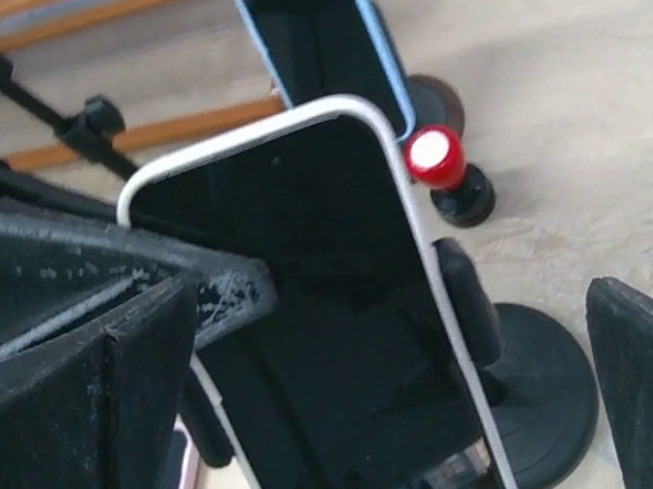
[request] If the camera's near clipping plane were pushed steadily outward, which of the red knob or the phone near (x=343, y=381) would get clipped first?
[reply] the phone
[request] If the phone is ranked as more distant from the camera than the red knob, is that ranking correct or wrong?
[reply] wrong
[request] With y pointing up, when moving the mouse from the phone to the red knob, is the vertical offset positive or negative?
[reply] positive
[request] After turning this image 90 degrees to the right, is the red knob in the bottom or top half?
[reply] bottom
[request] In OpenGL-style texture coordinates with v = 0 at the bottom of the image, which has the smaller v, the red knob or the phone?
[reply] the phone
